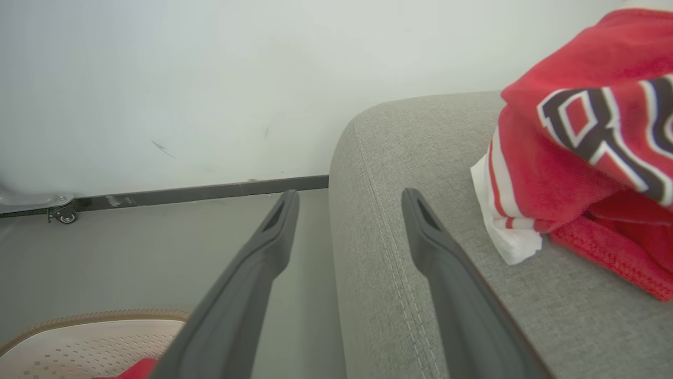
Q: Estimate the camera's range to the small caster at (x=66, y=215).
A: Around 72.0 centimetres.
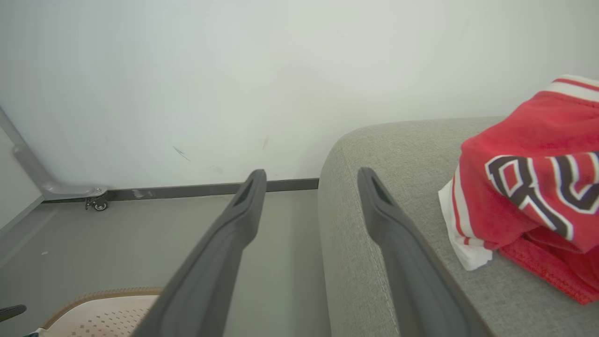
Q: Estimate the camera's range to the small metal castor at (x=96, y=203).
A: Around 79.6 centimetres.
